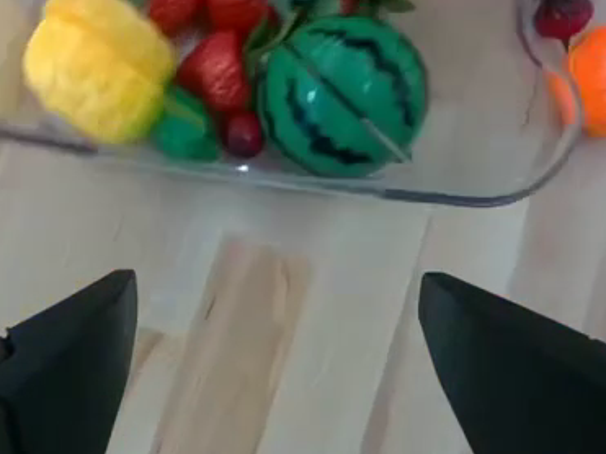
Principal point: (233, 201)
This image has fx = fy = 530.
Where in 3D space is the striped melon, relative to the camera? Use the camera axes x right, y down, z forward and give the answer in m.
[0.036, -0.035, 0.178]

